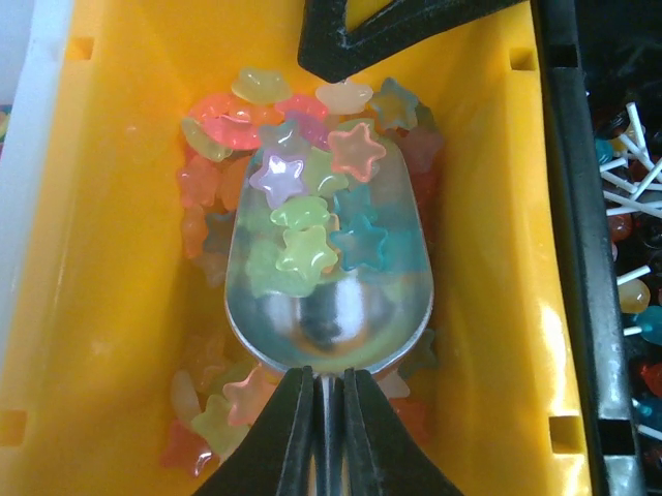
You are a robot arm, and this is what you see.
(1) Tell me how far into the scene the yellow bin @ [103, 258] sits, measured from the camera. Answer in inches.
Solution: 4.3 inches.
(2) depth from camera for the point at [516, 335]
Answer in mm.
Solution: 91 millimetres.
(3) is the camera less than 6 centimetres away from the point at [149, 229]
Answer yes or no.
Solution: No.
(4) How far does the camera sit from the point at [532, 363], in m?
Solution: 0.085 metres.
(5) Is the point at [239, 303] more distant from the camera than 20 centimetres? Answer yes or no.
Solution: No.
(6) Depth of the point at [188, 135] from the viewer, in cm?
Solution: 14.7 centimetres.
